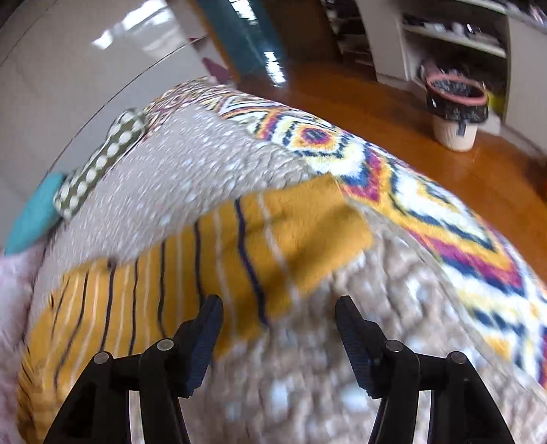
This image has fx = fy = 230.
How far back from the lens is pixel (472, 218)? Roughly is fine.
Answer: 0.13 m
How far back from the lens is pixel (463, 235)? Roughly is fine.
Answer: 0.12 m
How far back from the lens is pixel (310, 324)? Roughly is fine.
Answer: 0.12 m
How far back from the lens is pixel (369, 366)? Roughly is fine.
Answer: 0.06 m
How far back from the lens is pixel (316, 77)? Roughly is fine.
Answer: 1.65 m
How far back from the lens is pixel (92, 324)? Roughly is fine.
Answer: 0.17 m
